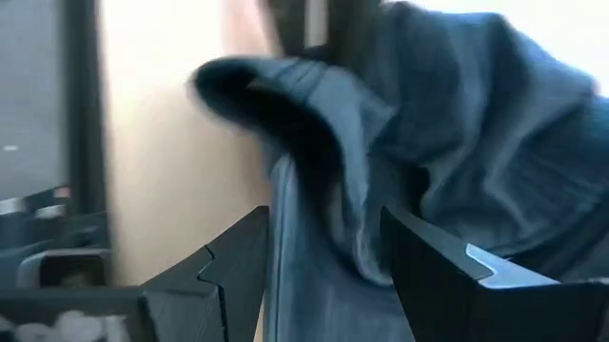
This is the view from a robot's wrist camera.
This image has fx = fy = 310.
### Project the fingertip-to-hat located at (319, 218) vector onto the approach axis: how long is it?
1.7cm.

### teleop check: sideways distance from claw to the hat located at (319, 218)?
0.4cm left.

